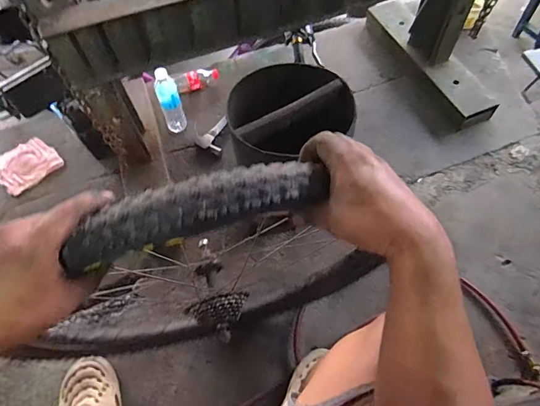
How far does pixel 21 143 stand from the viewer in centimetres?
120.6

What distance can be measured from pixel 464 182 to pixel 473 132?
18.8 cm

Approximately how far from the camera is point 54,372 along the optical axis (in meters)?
0.880

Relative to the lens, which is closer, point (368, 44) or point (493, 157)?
point (493, 157)

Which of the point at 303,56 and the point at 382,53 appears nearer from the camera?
the point at 303,56

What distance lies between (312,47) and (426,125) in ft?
1.405

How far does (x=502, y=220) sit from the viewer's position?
3.333 ft

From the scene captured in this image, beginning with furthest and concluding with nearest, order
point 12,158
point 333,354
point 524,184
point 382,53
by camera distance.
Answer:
point 382,53 → point 12,158 → point 524,184 → point 333,354

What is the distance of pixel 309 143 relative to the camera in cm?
39.5

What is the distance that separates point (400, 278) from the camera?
1.074 ft

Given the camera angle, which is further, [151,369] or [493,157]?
[493,157]

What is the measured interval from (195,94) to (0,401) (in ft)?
3.259

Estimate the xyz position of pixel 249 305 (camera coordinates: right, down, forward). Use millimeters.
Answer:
(-49, 240, 896)

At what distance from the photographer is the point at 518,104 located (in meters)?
1.200

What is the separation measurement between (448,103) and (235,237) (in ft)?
2.536

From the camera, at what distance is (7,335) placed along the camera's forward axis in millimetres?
306

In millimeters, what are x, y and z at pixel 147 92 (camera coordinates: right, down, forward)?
(-404, -364, 1259)

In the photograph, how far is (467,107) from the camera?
1140 mm

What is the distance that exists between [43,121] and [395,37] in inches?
47.92

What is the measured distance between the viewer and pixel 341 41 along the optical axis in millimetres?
1395

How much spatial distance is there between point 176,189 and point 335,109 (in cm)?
62.6

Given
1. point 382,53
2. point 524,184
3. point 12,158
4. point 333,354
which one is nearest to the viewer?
point 333,354

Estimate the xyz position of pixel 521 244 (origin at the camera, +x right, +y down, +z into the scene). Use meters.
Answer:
(0.641, 0.106, 0.971)
